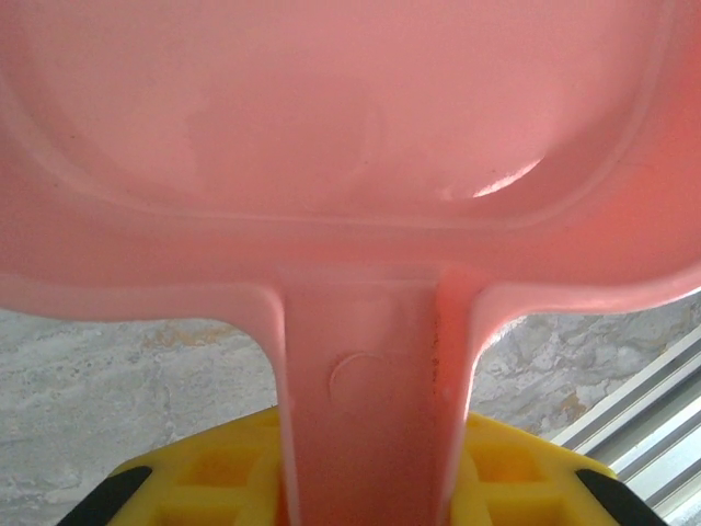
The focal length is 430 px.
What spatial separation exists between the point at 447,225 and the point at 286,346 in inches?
1.61

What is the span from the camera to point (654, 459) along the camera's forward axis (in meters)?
0.299

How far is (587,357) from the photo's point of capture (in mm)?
290

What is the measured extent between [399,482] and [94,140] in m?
0.079

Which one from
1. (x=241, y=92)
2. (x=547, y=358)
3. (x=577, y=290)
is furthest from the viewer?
(x=547, y=358)

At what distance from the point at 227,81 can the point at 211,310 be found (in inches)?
1.90

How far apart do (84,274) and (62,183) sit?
3.2 centimetres

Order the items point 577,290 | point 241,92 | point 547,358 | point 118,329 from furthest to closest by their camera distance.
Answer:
point 547,358, point 118,329, point 241,92, point 577,290

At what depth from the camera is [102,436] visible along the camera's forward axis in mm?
268

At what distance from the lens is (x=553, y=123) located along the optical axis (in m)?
0.085

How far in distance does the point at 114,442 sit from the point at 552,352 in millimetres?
290

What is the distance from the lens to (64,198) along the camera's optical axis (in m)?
0.074

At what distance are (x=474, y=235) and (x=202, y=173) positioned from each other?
52 millimetres

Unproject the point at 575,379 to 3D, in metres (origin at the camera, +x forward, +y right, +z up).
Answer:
(0.290, 0.149, -0.079)

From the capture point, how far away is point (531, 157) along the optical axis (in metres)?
0.086

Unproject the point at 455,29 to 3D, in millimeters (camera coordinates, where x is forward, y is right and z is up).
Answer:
(80, 19, 44)

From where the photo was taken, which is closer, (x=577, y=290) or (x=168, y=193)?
(x=577, y=290)

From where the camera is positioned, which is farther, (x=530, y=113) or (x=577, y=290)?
(x=530, y=113)

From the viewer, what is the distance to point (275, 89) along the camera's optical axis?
8.0 cm

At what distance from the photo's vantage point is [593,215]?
7.8 centimetres

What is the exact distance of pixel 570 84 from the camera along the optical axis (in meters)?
0.084

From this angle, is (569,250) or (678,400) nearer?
(569,250)

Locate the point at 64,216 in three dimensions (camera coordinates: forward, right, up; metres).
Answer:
(0.070, -0.048, 0.008)
